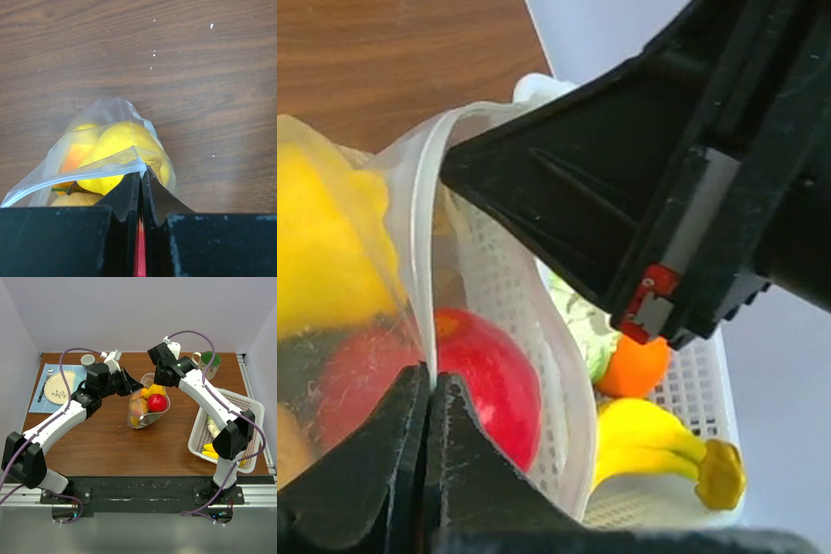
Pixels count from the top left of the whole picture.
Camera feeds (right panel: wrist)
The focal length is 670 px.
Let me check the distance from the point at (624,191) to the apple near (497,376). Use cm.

around 7.2 centimetres

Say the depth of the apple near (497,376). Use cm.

around 21.3 centimetres

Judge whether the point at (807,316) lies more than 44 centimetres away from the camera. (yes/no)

yes

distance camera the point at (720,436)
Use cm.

around 61.5 centimetres

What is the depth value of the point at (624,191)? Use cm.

around 18.4 centimetres

